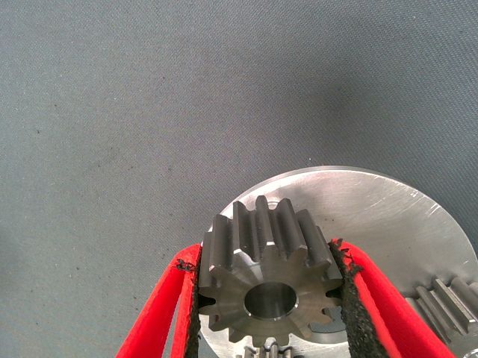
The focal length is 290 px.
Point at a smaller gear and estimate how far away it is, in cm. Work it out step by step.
Pixel: (266, 276)
Edge pixels: (201, 265), (342, 279)
Size in pixels = sqrt((342 - 201)^2 + (279 - 265)^2) = 142 px
True size ≈ 4.0 cm
Distance from the camera = focal length * true size / size in pixels = 290 * 4.0 / 142 = 8.2 cm
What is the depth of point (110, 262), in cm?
16.5
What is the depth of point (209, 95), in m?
0.133
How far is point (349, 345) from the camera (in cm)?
7.9
